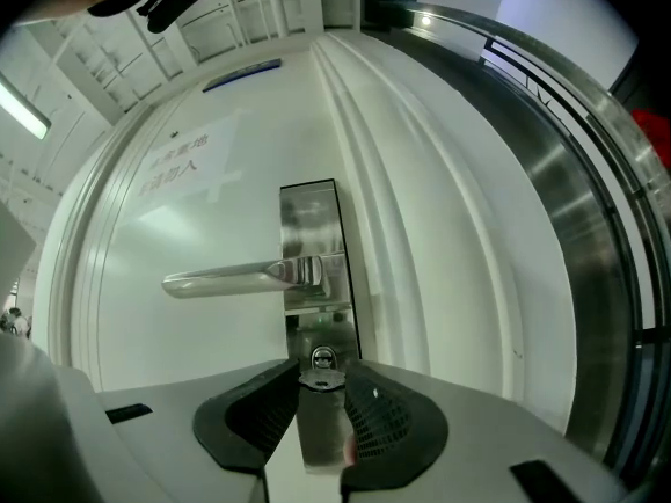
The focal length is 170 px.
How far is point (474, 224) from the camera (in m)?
0.115
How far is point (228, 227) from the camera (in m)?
0.208
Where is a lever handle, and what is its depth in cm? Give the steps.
Location: (304, 271)
Endpoints: (241, 265), (244, 293)
Size in the image = √((244 - 241)² + (293 - 265)²) = 28 px
Real size ≈ 2.0 cm
Depth = focal length · real size / size in the image = 170 · 2.0 / 28 = 12.1 cm
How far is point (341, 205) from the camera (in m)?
0.192
